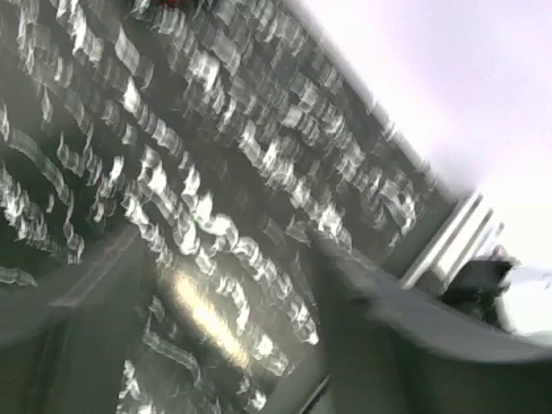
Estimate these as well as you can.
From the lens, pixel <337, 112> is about 78.5 centimetres away.
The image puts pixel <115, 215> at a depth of 52.2 centimetres.
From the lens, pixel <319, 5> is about 87.9 centimetres away.
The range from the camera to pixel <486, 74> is 78.5 centimetres.
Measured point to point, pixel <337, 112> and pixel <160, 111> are 29.7 centimetres apart.
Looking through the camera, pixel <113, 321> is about 11.7 centimetres away.
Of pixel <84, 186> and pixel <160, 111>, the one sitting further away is pixel <160, 111>.
